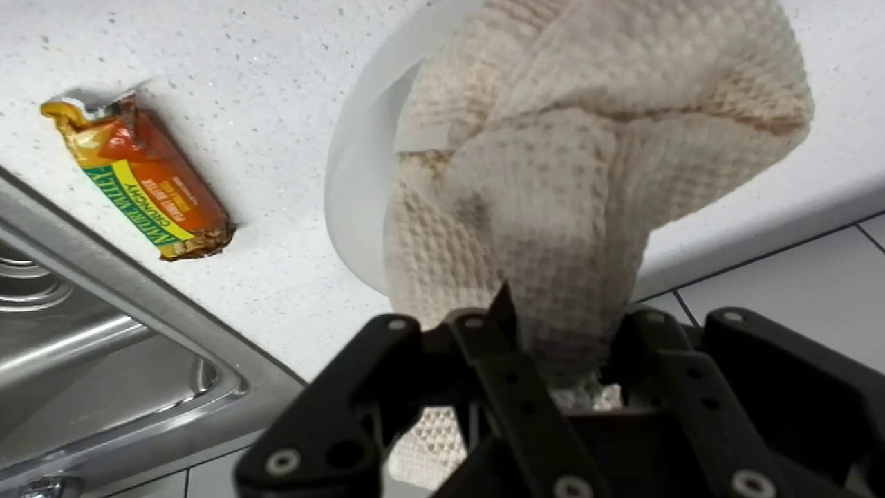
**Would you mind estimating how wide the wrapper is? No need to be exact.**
Measured across, the wrapper comes to 0.04 m.

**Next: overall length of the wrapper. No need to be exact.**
The longest visible dimension of the wrapper is 0.11 m.

